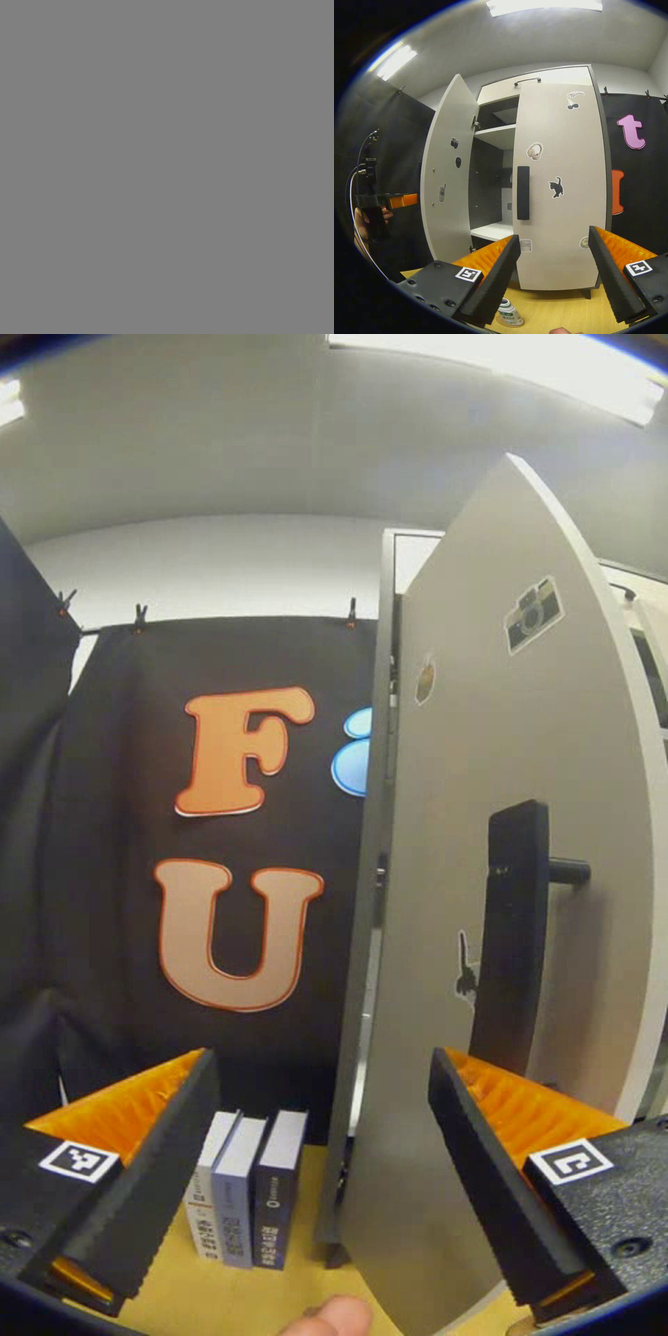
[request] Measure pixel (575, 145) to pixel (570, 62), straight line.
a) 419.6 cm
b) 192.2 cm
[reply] b) 192.2 cm
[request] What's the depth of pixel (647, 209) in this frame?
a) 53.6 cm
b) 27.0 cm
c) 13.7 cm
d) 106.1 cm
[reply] a) 53.6 cm
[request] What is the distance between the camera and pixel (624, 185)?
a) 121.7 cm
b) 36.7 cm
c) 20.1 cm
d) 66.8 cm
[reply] d) 66.8 cm
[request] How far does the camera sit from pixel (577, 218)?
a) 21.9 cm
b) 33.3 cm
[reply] b) 33.3 cm
